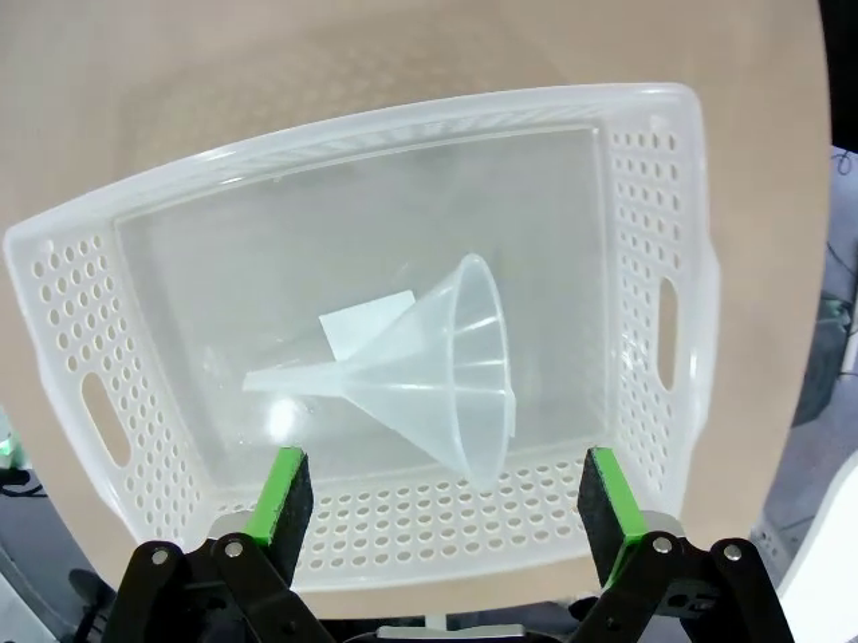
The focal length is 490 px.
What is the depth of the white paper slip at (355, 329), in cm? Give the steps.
Actual span ≈ 4.1 cm
Endpoints: (327, 339), (400, 315)
Apparent span = √((400 − 327)² + (339 − 315)²) = 77 px
Distance = focal length × actual span / apparent span = 490 × 4.1 / 77 = 26.1 cm
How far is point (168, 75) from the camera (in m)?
0.20
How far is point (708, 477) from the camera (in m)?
0.31
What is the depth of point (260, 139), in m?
0.15
